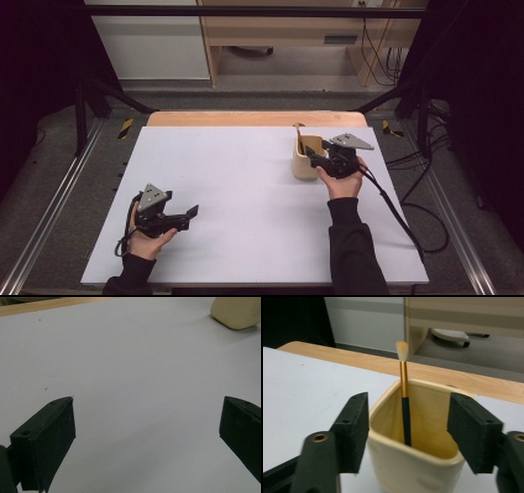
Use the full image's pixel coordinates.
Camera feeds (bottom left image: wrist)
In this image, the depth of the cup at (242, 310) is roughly 303 mm.
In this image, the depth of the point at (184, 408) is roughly 205 mm.
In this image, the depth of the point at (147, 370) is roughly 244 mm.
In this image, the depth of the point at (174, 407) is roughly 206 mm.
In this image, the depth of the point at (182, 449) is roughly 172 mm.
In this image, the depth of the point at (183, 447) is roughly 173 mm.
